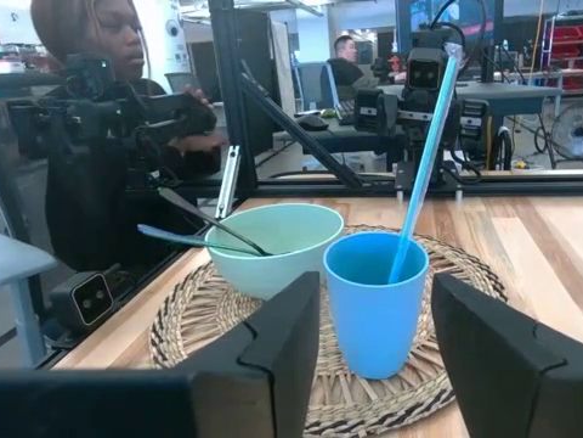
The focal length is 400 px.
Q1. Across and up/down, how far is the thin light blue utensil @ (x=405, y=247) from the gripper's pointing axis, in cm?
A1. right by 3.9 centimeters, down by 6.8 centimeters

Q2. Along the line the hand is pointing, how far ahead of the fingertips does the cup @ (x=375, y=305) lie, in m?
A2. 0.139 meters

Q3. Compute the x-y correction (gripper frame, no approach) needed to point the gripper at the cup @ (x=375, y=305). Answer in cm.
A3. right by 1.5 centimeters, down by 9.6 centimeters

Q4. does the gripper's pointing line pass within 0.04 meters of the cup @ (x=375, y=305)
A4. no

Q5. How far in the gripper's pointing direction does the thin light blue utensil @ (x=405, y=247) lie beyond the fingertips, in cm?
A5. 17.5 centimeters

